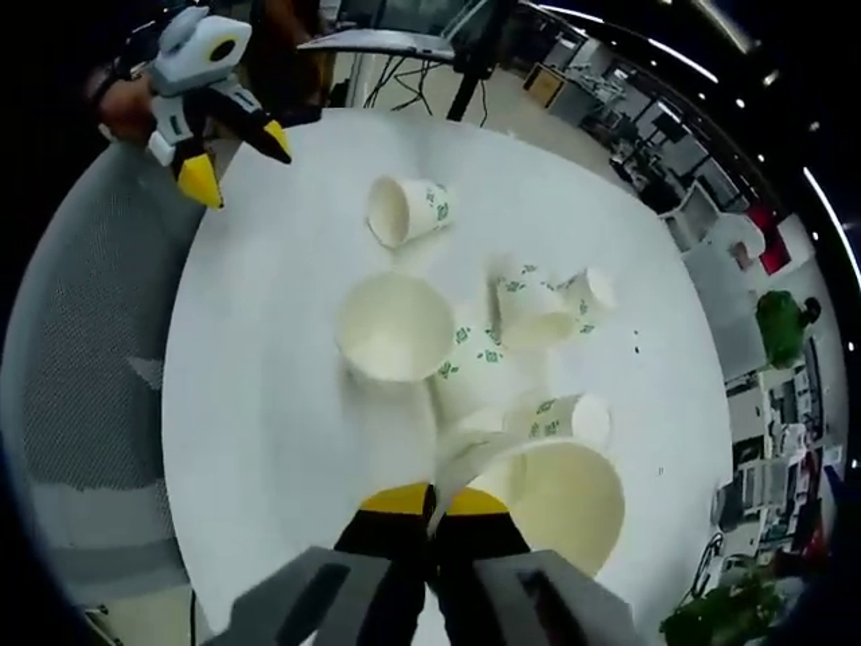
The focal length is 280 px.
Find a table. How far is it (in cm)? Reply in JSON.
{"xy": [256, 404], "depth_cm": 19.8}
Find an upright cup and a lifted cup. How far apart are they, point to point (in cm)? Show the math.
Upright cup: pixel (393, 327), depth ≈ 17.6 cm
Lifted cup: pixel (565, 501), depth ≈ 12.1 cm
Gap across the image ≈ 13.2 cm
Depth gap = 17.6 − 12.1 = 5.5 cm
Straight-line distance = √(gap across the image² + depth gap²) = √(13.2² + 5.5²) = 14.3 cm
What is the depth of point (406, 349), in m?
0.172
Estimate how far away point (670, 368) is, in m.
0.400
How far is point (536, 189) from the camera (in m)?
0.430
